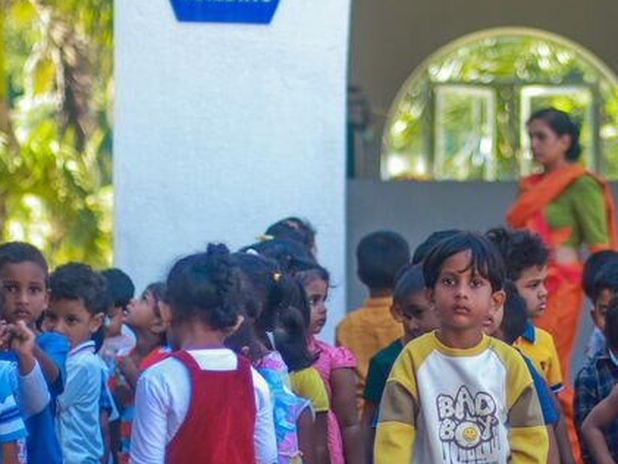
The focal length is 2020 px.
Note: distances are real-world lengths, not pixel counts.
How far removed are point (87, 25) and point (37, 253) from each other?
16.7m

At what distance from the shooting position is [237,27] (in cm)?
901

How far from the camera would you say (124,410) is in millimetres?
7800

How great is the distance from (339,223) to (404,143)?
45.4 feet

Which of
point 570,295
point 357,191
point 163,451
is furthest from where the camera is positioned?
point 357,191

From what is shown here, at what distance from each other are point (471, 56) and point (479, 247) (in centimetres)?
1701

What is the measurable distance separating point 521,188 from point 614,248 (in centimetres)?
52

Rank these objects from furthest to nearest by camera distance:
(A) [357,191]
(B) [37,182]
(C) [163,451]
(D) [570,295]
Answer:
(B) [37,182], (A) [357,191], (D) [570,295], (C) [163,451]

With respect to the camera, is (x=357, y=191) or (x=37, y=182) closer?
(x=357, y=191)

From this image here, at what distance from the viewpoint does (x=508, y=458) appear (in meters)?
5.61

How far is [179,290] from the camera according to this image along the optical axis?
219 inches

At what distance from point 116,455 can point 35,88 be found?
63.6 feet

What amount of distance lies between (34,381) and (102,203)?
20.2 m

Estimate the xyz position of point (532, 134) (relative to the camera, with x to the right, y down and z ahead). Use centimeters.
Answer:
(97, -43, 877)

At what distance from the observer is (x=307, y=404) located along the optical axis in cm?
617

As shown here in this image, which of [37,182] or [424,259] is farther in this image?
[37,182]

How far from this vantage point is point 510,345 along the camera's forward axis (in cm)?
598

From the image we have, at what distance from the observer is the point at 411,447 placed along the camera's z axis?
18.4 feet

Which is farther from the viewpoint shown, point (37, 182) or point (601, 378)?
point (37, 182)

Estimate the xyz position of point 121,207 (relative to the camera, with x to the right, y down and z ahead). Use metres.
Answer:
(-0.82, -0.11, 8.99)

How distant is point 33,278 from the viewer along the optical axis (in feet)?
20.9

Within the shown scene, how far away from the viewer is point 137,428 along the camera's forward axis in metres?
5.50

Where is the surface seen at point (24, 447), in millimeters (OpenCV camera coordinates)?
(-814, 617, 5847)
